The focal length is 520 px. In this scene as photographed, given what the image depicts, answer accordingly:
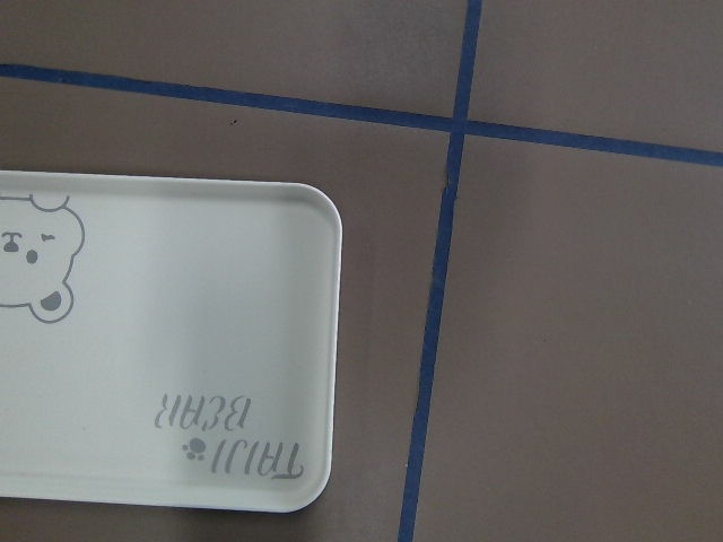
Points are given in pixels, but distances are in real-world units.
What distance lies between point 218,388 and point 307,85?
0.225m

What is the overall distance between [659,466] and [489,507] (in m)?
0.122

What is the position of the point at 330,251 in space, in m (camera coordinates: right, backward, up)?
(-0.023, -0.367, 0.013)

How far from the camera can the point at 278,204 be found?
14.52 inches

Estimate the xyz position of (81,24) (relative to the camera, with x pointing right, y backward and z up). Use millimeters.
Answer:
(-204, -377, 178)

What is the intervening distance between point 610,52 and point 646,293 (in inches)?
6.86

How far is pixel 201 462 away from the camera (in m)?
0.363

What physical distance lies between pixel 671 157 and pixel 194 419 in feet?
1.262

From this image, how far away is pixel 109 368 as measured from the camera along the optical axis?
14.41 inches

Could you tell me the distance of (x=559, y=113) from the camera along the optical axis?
373 millimetres

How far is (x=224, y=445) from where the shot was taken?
364mm

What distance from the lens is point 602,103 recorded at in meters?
0.373

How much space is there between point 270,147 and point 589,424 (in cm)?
29.7

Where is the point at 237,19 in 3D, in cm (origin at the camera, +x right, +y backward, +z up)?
(-9.0, -37.7, 18.0)

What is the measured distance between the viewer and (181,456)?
14.30 inches

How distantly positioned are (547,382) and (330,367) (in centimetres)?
15.2

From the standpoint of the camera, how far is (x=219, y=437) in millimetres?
364

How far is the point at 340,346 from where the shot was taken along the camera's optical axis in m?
0.367
